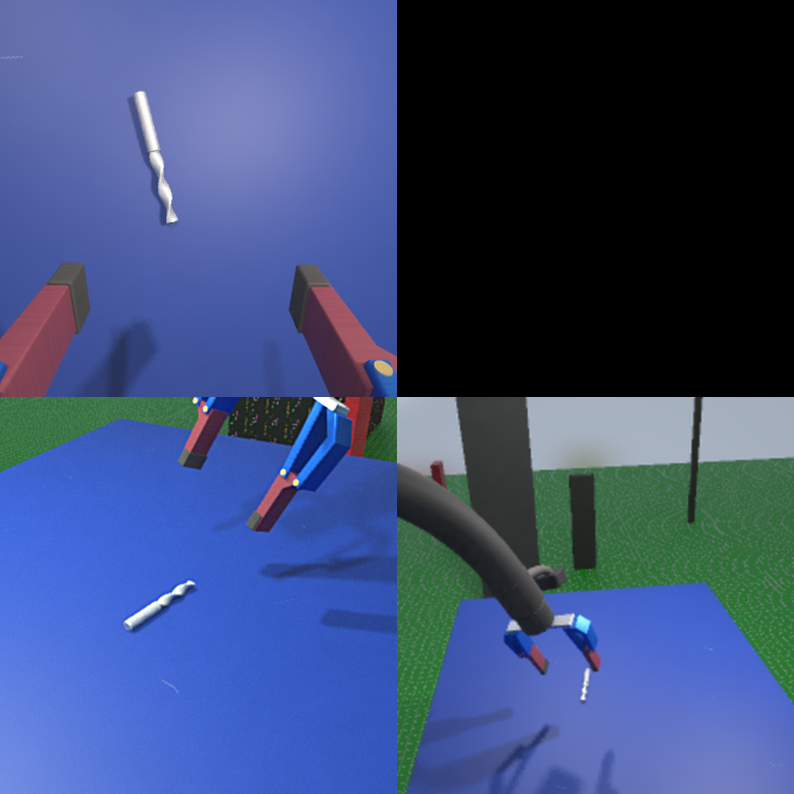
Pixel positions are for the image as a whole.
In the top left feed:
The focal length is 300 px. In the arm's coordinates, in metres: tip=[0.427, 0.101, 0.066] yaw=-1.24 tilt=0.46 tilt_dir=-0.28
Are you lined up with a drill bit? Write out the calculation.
Drill bit: pixel (154, 151)
Where the gripper would land: (157, 255)
Gap right in the image ~ -0.004 m
Gap up in the image ~ 0.073 m
Image right, in the arm's axes = (cos(yaw), sin(yaw)) = (cos(-1.24), sin(-1.24)) = (0.325, -0.946)
Image up, in the arm's axes = (-sin(yaw), cos(yaw)) = (0.946, 0.325)
Move = gap right * image right + gap up * image up = -0.004 * (0.325, -0.946) + 0.073 * (0.946, 0.325) = (0.068, 0.028) m
Goal = tip + move = (0.427, 0.101) + (0.068, 0.028) = (0.495, 0.129) m
Length of the move = sqrt(0.068**2 + 0.028**2) = 0.074 m
Lined up (within 0.02 m)? 0.074 >= 0.02, so no
